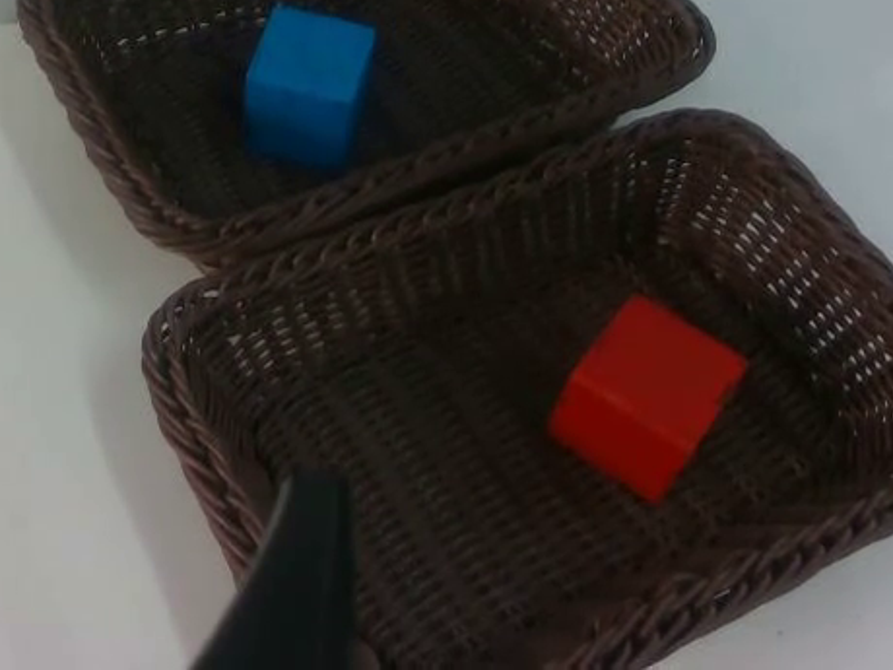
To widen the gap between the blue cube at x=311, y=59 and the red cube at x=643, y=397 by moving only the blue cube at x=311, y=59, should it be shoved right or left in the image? left
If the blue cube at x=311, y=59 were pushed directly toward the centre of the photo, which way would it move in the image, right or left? right
